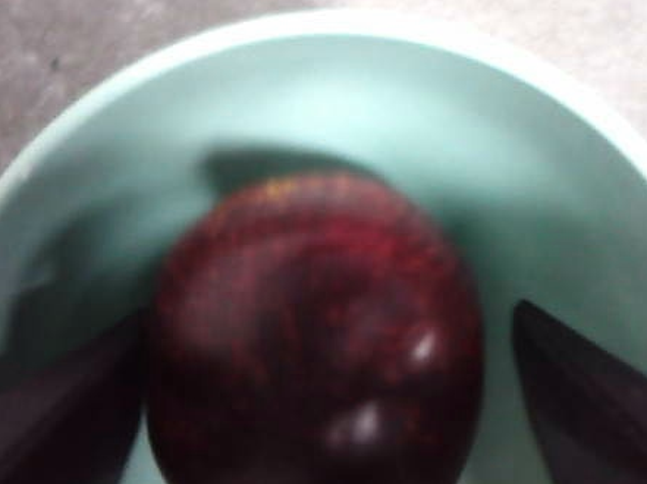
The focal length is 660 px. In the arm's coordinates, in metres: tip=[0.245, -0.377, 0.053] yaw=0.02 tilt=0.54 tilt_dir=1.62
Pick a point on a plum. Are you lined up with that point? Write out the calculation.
Plum: pixel (314, 343)
Going straight down, the gripper lands at: (342, 323)
Gap right in the picture ≈ -0.004 m
Gap up in the picture ≈ -0.001 m
Picture right, in the arm's axes = (cos(yaw), sin(yaw)) = (cos(0.02), sin(0.02)) = (1.000, 0.020)
Picture up, in the arm's axes = (-sin(yaw), cos(yaw)) = (-0.020, 1.000)
Move = gap right · picture right + gap up · picture up = -0.004 · (1.000, 0.020) + (-0.001) · (-0.020, 1.000) = (-0.004, -0.001) m
Target = tip + move = (0.245, -0.377) + (-0.004, -0.001) = (0.241, -0.378) m
Length of the move = √((-0.004)² + (-0.001)²) = 0.004 m
Lined up (within 0.02 m)? 0.004 < 0.02, so yes
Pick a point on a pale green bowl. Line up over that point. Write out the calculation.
Pale green bowl: pixel (619, 192)
Going straight down, the gripper lands at: (342, 323)
Gap right in the picture ≈ 0.045 m
Gap up in the picture ≈ 0.021 m
Picture right, in the arm's axes = (cos(yaw), sin(yaw)) = (cos(0.02), sin(0.02)) = (1.000, 0.020)
Picture up, in the arm's axes = (-sin(yaw), cos(yaw)) = (-0.020, 1.000)
Move = gap right · picture right + gap up · picture up = 0.045 · (1.000, 0.020) + 0.021 · (-0.020, 1.000) = (0.045, 0.022) m
Target = tip + move = (0.245, -0.377) + (0.045, 0.022) = (0.290, -0.355) m
Length of the move = √(0.045² + 0.022²) = 0.050 m
Lined up to begin with (within 0.02 m)? 0.050 ≥ 0.02, so no
